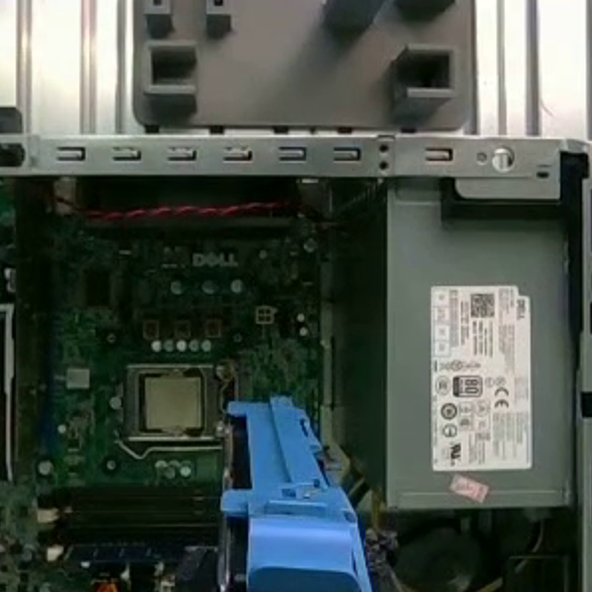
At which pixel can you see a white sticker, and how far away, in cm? (477, 366), 33 cm
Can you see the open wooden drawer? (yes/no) No
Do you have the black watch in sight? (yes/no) No
